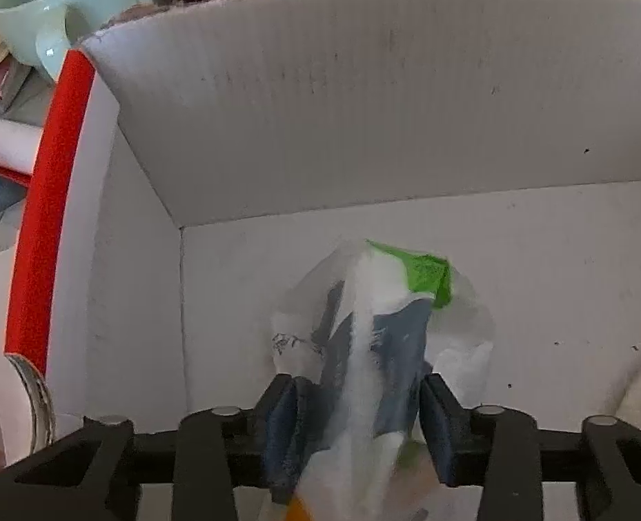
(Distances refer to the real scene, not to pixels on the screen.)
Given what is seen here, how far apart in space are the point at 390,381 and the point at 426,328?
0.071 ft

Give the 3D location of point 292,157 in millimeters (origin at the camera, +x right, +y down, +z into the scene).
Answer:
(-11, -38, 187)

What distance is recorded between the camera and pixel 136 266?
0.159 m

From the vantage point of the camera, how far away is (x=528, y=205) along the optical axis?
0.213 meters

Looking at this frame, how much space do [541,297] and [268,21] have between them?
0.146m

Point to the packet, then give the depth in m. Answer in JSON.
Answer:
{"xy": [383, 327], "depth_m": 0.141}

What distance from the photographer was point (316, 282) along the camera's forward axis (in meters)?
0.163

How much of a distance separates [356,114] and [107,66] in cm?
8.3

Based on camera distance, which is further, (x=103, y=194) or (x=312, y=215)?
(x=312, y=215)

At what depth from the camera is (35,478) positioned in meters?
0.073

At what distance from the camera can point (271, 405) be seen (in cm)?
11.7

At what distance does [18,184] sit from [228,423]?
0.213 metres

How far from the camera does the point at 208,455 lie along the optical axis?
0.278 feet

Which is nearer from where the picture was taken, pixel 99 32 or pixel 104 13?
pixel 99 32

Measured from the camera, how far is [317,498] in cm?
12.1

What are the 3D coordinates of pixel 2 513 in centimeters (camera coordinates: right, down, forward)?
(-4.7, 3.6, 5.8)

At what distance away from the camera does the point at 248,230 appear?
21.8 centimetres

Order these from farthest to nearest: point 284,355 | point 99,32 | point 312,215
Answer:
point 312,215 → point 284,355 → point 99,32
